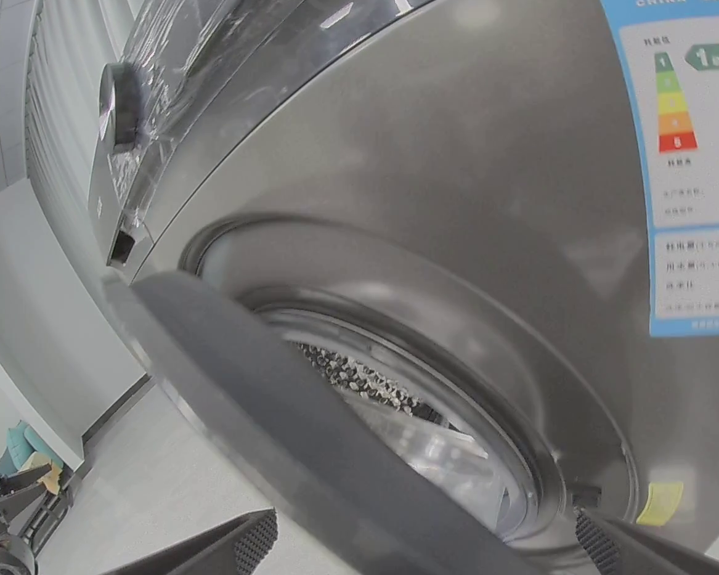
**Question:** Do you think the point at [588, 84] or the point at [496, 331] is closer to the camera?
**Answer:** the point at [588, 84]

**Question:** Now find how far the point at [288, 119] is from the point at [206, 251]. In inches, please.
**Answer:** approx. 5.1 inches

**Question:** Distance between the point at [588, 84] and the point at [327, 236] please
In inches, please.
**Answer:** approx. 4.3 inches

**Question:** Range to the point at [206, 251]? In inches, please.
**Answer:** approx. 8.5 inches

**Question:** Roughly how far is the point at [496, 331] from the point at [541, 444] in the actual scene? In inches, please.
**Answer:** approx. 3.2 inches

